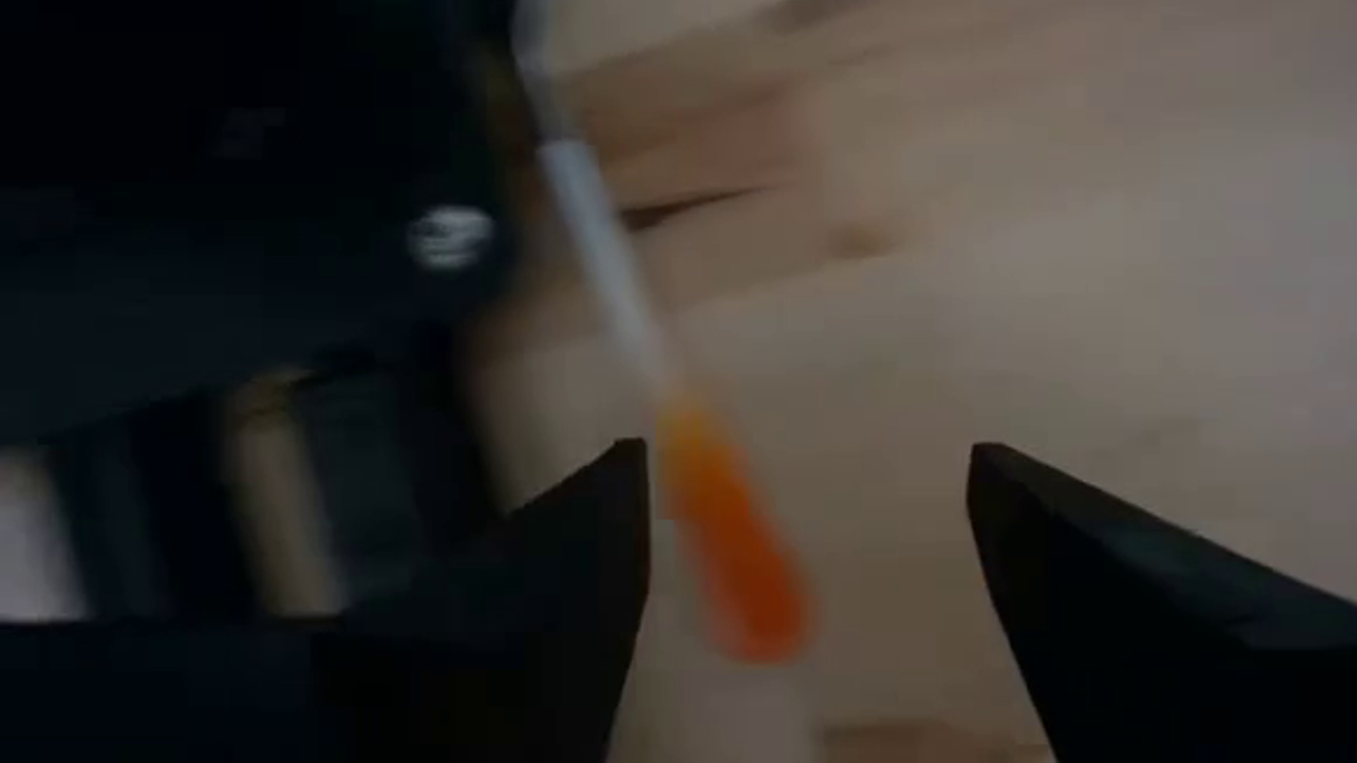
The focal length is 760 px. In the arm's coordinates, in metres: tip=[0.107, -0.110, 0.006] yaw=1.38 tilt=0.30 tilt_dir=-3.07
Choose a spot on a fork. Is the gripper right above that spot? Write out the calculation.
Fork: at (700, 516)
Going straight down, the gripper lands at: (823, 438)
Gap right in the picture ~ -0.023 m
Gap up in the picture ~ -0.016 m
Picture right, in the arm's axes = (cos(yaw), sin(yaw)) = (cos(1.38), sin(1.38)) = (0.190, 0.982)
Picture up, in the arm's axes = (-sin(yaw), cos(yaw)) = (-0.982, 0.190)
Move = gap right * picture right + gap up * picture up = -0.023 * (0.190, 0.982) + (-0.016) * (-0.982, 0.190) = (0.011, -0.026) m
Goal = tip + move = (0.107, -0.110) + (0.011, -0.026) = (0.118, -0.136) m
Distance to move = sqrt(0.011**2 + (-0.026)**2) = 0.028 m
Lined up (within 0.02 m)? 0.028 >= 0.02, so no
